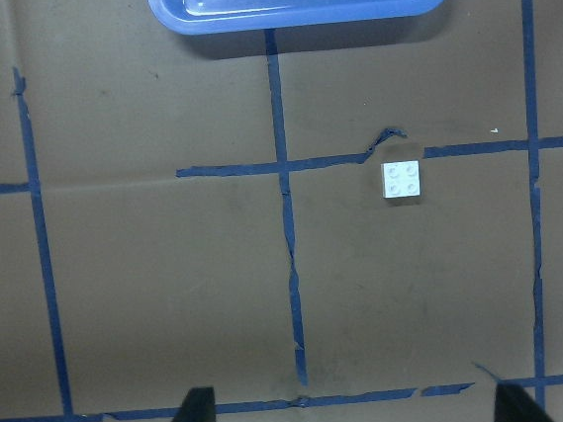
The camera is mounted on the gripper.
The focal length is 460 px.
* **lateral gap from the fingertips to the large shallow blue plastic tray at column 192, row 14:** 13 centimetres to the left
* **fingertip plane to the large shallow blue plastic tray:** 29 centimetres
